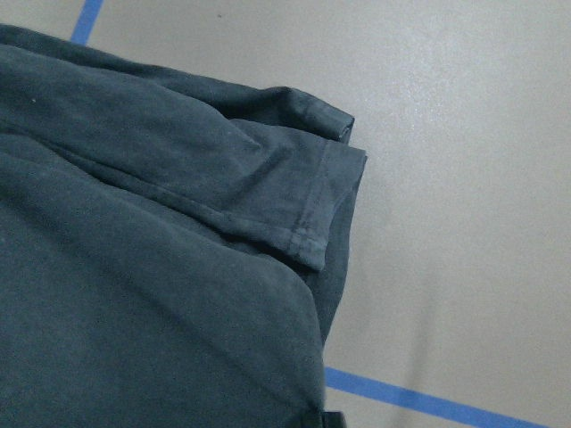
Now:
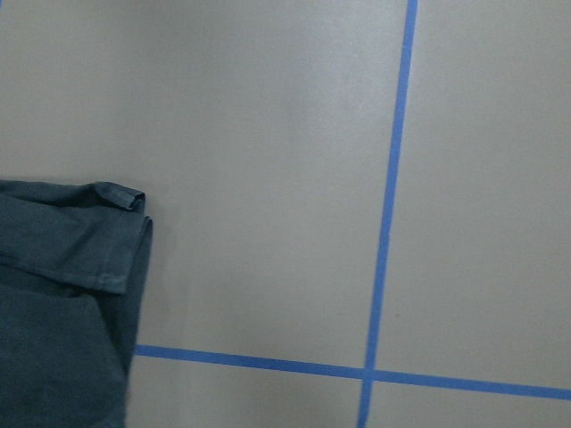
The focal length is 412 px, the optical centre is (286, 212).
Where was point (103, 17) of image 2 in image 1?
out of view
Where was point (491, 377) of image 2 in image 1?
out of view
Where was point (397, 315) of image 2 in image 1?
out of view
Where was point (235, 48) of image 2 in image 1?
out of view
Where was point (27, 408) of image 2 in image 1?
out of view
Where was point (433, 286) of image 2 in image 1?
out of view
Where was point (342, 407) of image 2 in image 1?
out of view
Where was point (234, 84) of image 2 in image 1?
out of view
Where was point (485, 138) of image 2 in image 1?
out of view
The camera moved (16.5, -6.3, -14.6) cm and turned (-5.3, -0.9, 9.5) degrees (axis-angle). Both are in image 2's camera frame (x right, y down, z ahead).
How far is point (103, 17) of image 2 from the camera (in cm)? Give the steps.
Match in image 1: out of view, so can't triangulate
Depth by eye ≈ 39.3 cm
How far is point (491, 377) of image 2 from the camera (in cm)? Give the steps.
Match in image 1: out of view, so can't triangulate
Depth by eye ≈ 38.5 cm
